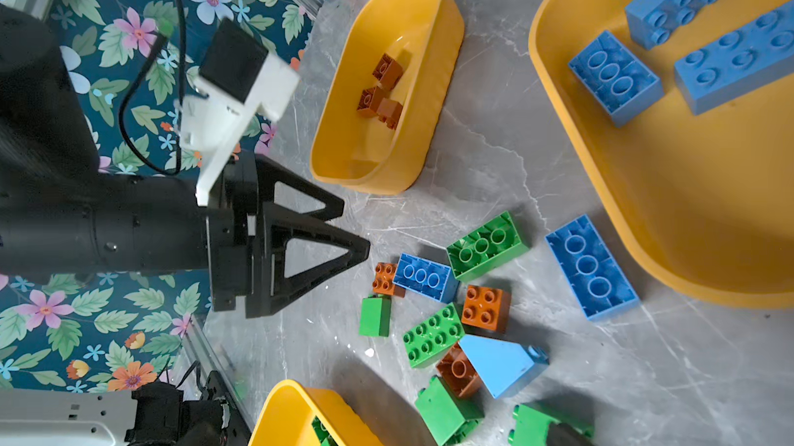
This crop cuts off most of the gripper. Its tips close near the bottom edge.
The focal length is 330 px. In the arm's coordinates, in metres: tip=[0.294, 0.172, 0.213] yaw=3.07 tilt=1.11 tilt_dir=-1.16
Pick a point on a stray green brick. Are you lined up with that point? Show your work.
Stray green brick: at (493, 244)
Going straight down, the gripper lands at: (572, 426)
Error right in the picture ~ -0.026 m
Error up in the picture ~ 0.133 m
Picture right, in the arm's axes = (cos(yaw), sin(yaw)) = (cos(3.07), sin(3.07)) = (-0.997, 0.072)
Picture up, in the arm's axes = (-sin(yaw), cos(yaw)) = (-0.072, -0.997)
Move = error right * picture right + error up * picture up = -0.026 * (-0.997, 0.072) + 0.133 * (-0.072, -0.997) = (0.016, -0.134) m
Target = tip + move = (0.294, 0.172) + (0.016, -0.134) = (0.310, 0.038) m
Distance to move = sqrt(0.016**2 + (-0.134)**2) = 0.135 m
Lined up (within 0.02 m)? 0.135 >= 0.02, so no
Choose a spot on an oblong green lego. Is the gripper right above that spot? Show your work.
Oblong green lego: at (431, 338)
Going straight down, the gripper lands at: (572, 426)
Error right in the picture ~ -0.095 m
Error up in the picture ~ 0.067 m
Picture right, in the arm's axes = (cos(yaw), sin(yaw)) = (cos(3.07), sin(3.07)) = (-0.997, 0.072)
Picture up, in the arm's axes = (-sin(yaw), cos(yaw)) = (-0.072, -0.997)
Move = error right * picture right + error up * picture up = -0.095 * (-0.997, 0.072) + 0.067 * (-0.072, -0.997) = (0.090, -0.074) m
Target = tip + move = (0.294, 0.172) + (0.090, -0.074) = (0.384, 0.098) m
Distance to move = sqrt(0.090**2 + (-0.074)**2) = 0.117 m
Lined up (within 0.02 m)? 0.117 >= 0.02, so no
